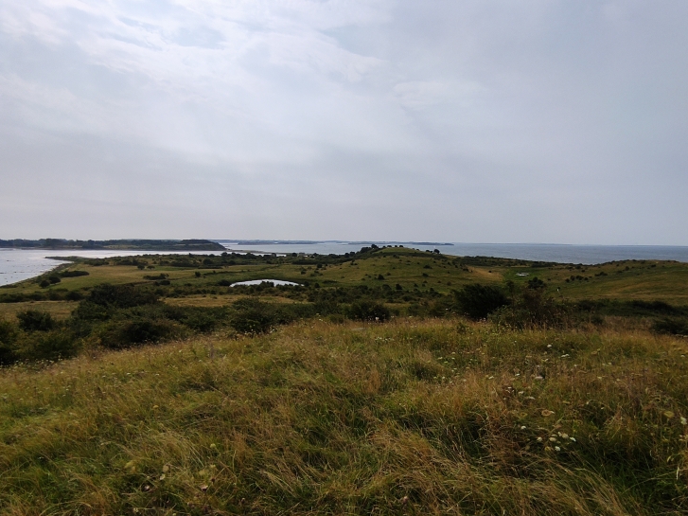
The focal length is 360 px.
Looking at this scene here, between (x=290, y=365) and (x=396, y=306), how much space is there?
29.0 m

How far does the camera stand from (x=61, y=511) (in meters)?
2.59

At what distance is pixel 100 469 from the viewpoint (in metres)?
3.14

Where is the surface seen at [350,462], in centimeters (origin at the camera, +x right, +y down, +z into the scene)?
(5, 190, 309)

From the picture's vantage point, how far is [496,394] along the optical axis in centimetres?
386

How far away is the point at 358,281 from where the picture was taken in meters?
72.4

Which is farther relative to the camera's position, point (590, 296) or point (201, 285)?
point (201, 285)

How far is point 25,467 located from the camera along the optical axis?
11.0 feet

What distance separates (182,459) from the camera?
3.09m

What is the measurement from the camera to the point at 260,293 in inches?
2292

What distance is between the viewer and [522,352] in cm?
653

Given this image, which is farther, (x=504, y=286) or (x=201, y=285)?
(x=201, y=285)

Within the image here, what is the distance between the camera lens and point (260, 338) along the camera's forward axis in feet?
28.8

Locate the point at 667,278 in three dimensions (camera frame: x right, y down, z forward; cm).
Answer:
(4498, 358, 5148)

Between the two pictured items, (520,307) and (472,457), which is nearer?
(472,457)

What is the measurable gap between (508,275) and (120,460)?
2329 cm

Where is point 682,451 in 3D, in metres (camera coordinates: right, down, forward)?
(2.72, 1.59, 2.85)

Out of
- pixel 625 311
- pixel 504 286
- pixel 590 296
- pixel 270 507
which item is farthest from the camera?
pixel 590 296

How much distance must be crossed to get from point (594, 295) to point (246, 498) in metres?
54.7

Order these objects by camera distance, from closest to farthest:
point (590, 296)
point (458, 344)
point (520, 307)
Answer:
point (458, 344) < point (520, 307) < point (590, 296)

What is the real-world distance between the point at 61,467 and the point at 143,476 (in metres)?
1.01

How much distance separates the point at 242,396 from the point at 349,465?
79.5 inches

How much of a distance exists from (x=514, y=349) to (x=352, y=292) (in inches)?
1959
